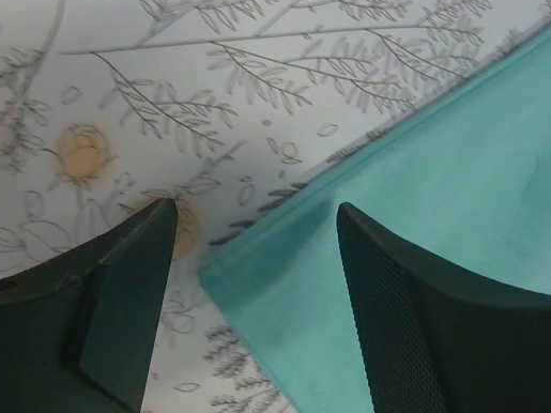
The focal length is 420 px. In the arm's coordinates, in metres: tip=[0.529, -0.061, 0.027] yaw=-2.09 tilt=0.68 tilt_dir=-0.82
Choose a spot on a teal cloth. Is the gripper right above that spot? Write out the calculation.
Teal cloth: pixel (492, 180)
Going straight down, the gripper lands at: (246, 200)
Gap right in the picture ≈ 0.111 m
Gap up in the picture ≈ 0.001 m
Picture right, in the arm's axes = (cos(yaw), sin(yaw)) = (cos(-2.09), sin(-2.09)) = (-0.496, -0.868)
Picture up, in the arm's axes = (-sin(yaw), cos(yaw)) = (0.868, -0.496)
Move = gap right · picture right + gap up · picture up = 0.111 · (-0.496, -0.868) + 0.001 · (0.868, -0.496) = (-0.054, -0.097) m
Goal = tip + move = (0.529, -0.061) + (-0.054, -0.097) = (0.475, -0.158) m
Length of the move = √((-0.054)² + (-0.097)²) = 0.111 m
Lined up (within 0.02 m)? 0.111 ≥ 0.02, so no
